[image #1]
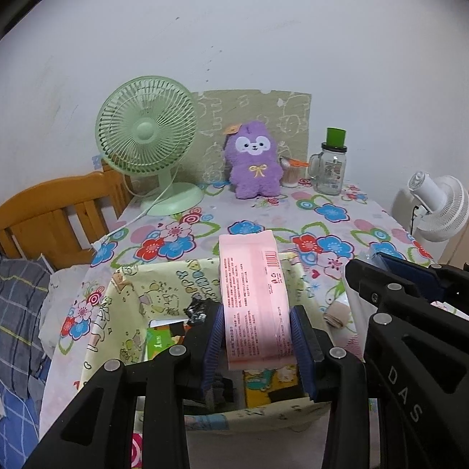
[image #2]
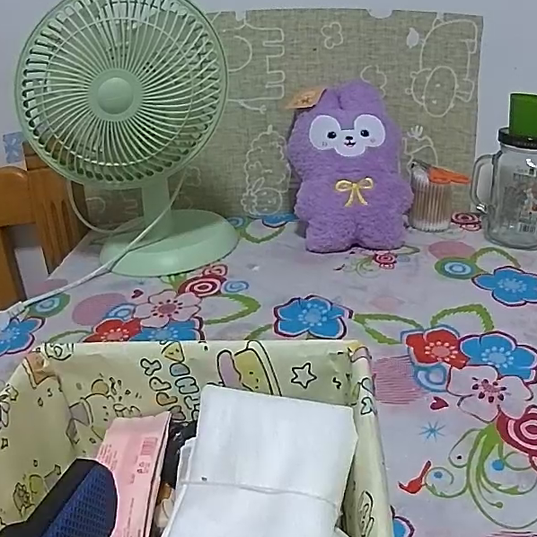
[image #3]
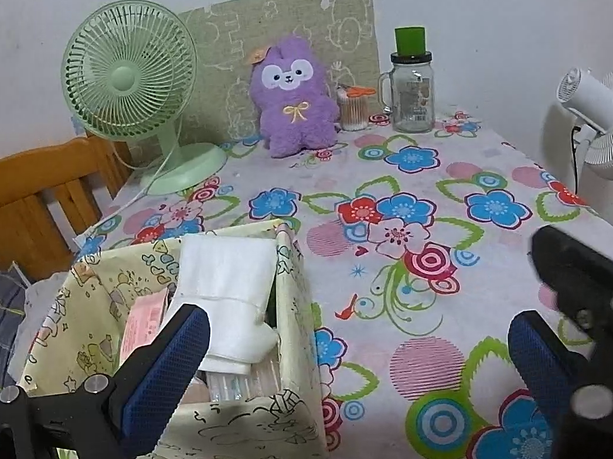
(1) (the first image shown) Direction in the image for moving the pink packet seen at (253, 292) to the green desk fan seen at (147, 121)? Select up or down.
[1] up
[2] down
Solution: [1] up
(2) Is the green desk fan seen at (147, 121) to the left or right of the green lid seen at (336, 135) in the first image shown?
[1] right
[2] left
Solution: [2] left
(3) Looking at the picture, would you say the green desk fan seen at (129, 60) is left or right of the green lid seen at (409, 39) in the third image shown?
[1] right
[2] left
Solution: [2] left
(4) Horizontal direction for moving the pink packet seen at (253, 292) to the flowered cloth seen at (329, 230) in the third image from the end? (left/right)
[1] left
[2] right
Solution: [2] right
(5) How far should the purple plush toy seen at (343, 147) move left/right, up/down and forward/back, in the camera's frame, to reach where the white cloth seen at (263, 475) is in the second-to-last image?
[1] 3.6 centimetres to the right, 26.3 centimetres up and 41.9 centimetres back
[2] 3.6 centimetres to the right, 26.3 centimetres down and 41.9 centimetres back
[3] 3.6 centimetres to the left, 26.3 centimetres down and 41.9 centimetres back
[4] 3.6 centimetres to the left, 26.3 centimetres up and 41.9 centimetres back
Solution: [3] 3.6 centimetres to the left, 26.3 centimetres down and 41.9 centimetres back
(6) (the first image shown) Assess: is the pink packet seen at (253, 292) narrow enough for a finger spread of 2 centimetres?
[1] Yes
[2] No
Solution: [2] No
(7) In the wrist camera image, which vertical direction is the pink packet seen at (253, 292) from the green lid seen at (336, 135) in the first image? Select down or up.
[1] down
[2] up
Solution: [1] down
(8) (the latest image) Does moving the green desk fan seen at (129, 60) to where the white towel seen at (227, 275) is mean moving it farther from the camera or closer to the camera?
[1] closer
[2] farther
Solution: [1] closer
